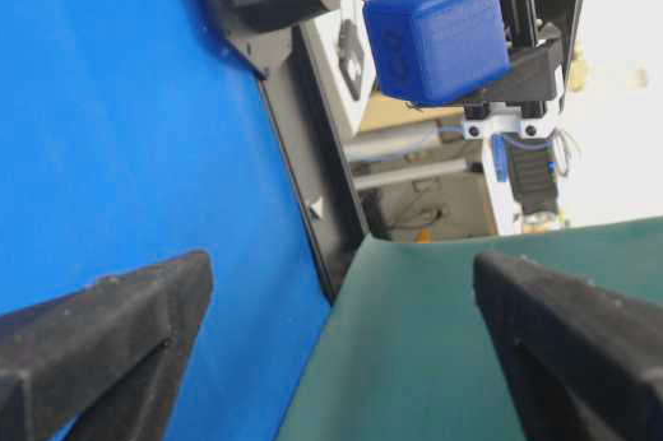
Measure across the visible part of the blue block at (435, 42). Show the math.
Actual span ~ 5.1 cm
Opposite edges: (374, 57), (503, 27)
Span in pixels = sqrt((503 - 374)**2 + (57 - 27)**2) = 132 px
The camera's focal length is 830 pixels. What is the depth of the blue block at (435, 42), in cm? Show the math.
Depth = focal length * actual span / span in pixels = 830 * 5.1 / 132 = 32.1 cm
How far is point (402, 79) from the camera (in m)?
0.315
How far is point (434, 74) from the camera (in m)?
0.301
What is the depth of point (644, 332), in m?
0.107
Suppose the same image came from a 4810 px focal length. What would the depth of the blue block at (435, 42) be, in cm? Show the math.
Depth = focal length * actual span / span in pixels = 4810 * 5.1 / 132 = 185.8 cm
